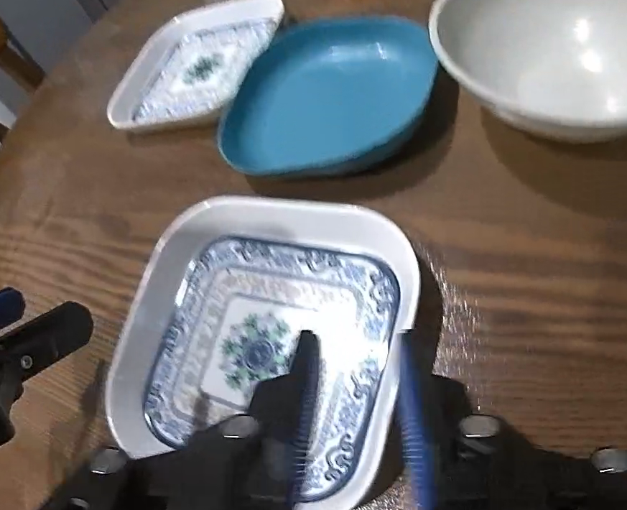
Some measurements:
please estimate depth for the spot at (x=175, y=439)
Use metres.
0.205 metres
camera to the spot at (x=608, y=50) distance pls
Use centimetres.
19.6 centimetres
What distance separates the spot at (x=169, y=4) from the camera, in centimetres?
47.0 centimetres
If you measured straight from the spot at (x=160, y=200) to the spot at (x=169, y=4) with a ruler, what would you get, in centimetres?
33.4 centimetres
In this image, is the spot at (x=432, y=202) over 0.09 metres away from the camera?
Yes
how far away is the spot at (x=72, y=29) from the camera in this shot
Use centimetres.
108.2 centimetres
